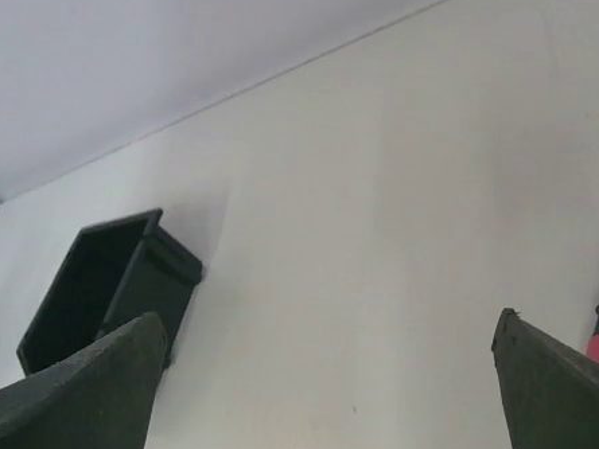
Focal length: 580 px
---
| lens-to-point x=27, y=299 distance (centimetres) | 73 |
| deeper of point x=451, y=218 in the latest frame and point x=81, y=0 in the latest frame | point x=81, y=0 in the latest frame |
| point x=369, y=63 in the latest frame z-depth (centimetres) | 61 |
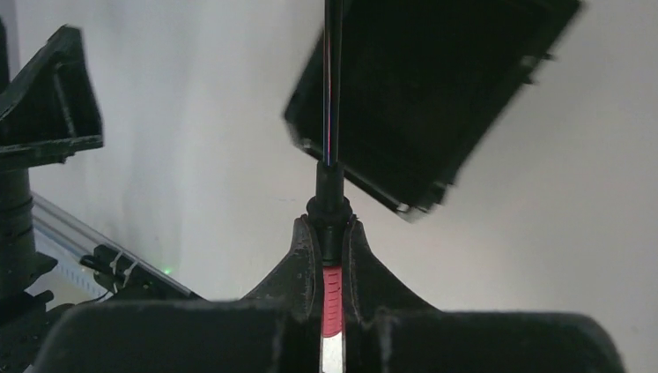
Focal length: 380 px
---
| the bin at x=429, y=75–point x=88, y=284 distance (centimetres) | 59 |
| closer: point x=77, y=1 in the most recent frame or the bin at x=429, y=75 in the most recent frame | bin at x=429, y=75 in the most recent frame |
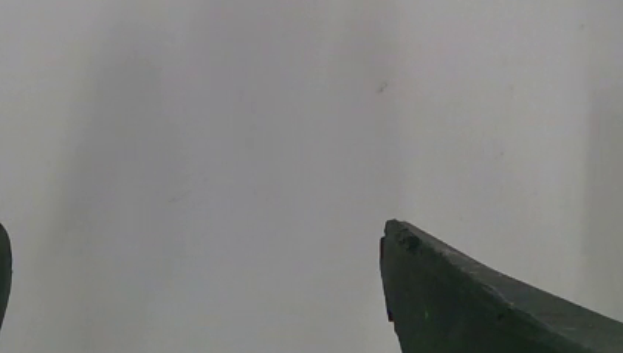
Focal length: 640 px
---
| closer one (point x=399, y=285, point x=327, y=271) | point x=399, y=285 |
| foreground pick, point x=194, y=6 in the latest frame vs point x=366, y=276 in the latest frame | point x=366, y=276 in the latest frame |
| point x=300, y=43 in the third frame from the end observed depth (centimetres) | 74 |
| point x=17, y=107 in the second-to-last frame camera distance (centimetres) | 25 |
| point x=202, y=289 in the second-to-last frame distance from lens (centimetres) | 49 |
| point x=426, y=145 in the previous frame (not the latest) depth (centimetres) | 29 |
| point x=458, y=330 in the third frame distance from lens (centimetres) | 11 |
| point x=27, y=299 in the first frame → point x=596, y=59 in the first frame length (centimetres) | 67 |
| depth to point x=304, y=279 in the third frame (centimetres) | 26 |
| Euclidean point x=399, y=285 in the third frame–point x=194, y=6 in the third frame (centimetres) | 24 |
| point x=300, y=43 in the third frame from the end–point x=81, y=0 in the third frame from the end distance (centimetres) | 27 |
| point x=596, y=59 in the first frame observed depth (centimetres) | 44 |
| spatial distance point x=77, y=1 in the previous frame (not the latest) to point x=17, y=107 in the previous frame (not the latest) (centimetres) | 22 |
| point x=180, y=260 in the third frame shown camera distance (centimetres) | 26 |
